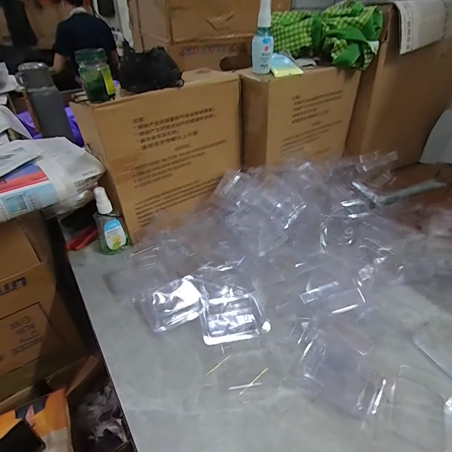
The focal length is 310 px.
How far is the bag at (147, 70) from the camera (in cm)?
50.1
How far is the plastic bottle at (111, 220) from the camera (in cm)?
55.1
